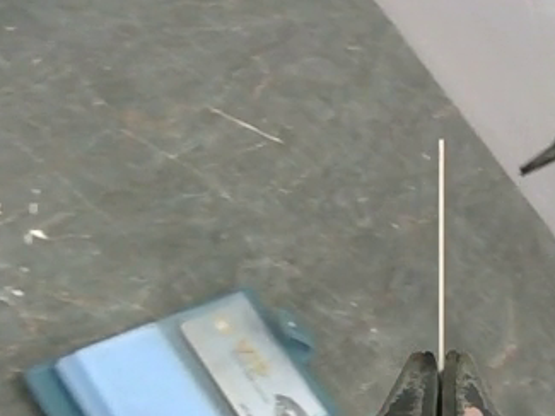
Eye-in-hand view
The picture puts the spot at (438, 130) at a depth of 32 inches.
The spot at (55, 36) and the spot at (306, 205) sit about 8 inches from each other.
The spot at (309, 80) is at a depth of 28 inches.
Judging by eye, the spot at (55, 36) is 22 inches from the camera.
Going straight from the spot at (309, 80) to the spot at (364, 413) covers 14 inches.
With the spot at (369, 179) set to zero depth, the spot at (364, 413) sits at -7 inches.
